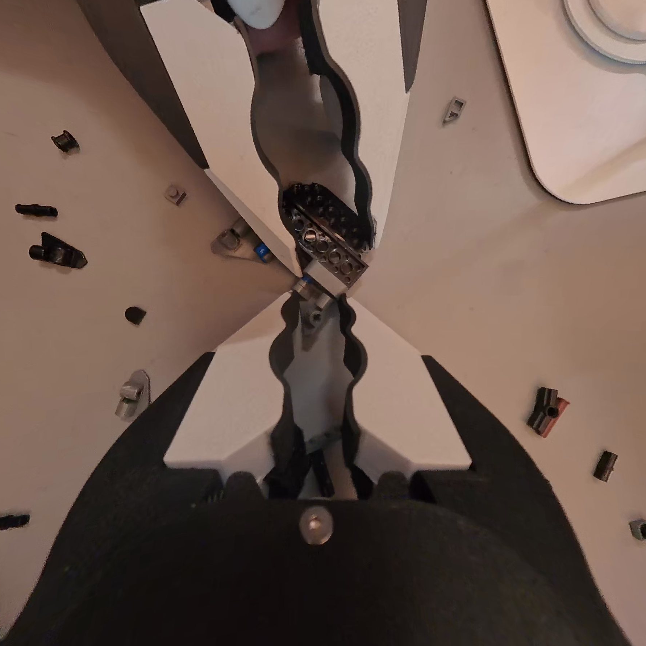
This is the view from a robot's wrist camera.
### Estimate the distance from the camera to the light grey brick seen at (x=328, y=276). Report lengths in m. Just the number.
0.141

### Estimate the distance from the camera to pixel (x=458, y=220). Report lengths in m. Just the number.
0.166

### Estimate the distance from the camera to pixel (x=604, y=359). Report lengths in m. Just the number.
0.168

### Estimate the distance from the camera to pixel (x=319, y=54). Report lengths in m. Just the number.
0.096

